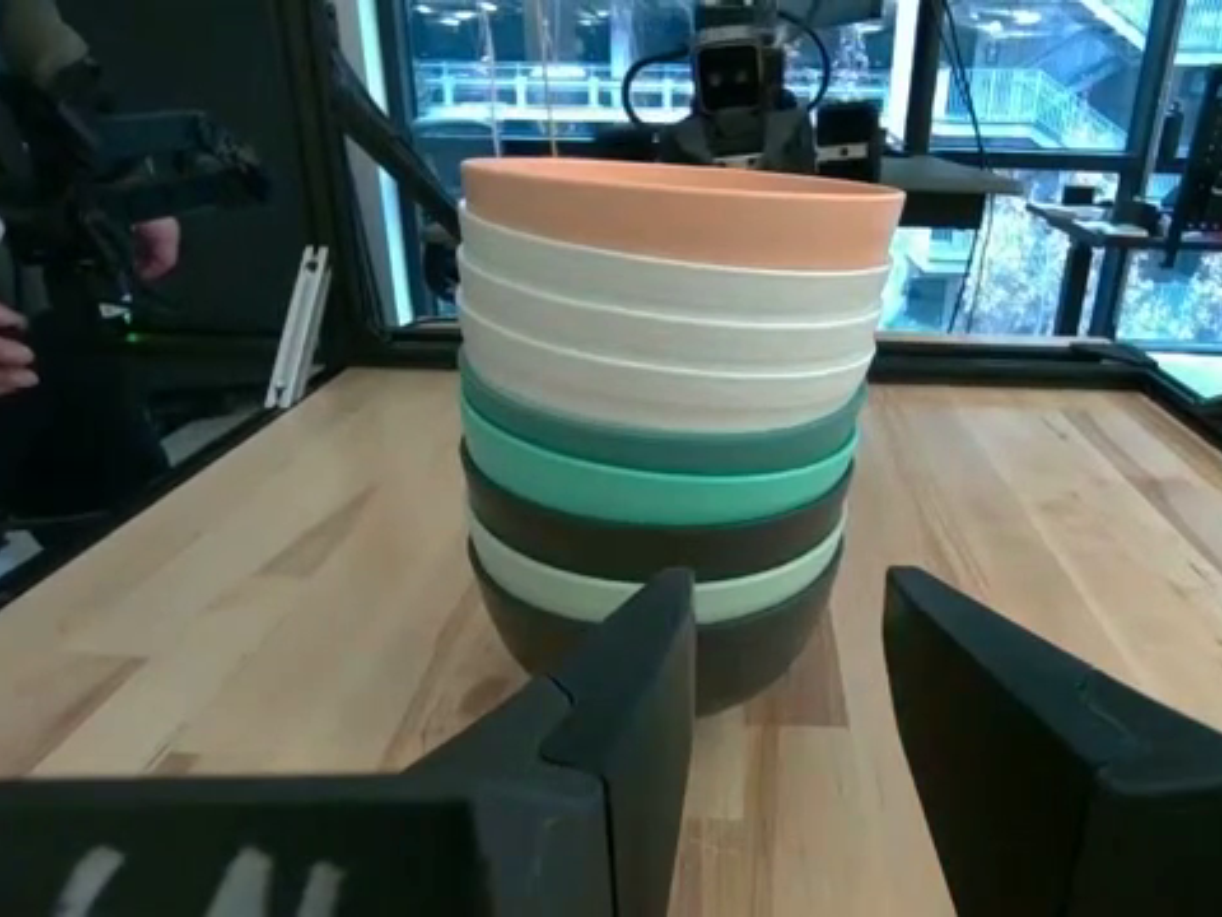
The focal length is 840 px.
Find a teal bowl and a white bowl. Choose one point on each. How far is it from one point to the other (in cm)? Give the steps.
Teal bowl: pixel (599, 492), depth ≈ 25.4 cm
White bowl: pixel (630, 281), depth ≈ 22.7 cm
Gap in the image plane ≈ 6.0 cm
Depth gap = 25.4 − 22.7 = 2.7 cm
Total distance = √(gap in the image plane² + depth gap²) = √(6.0² + 2.7²) = 6.6 cm
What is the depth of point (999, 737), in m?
0.073
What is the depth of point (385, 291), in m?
0.783
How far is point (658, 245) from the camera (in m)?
0.224
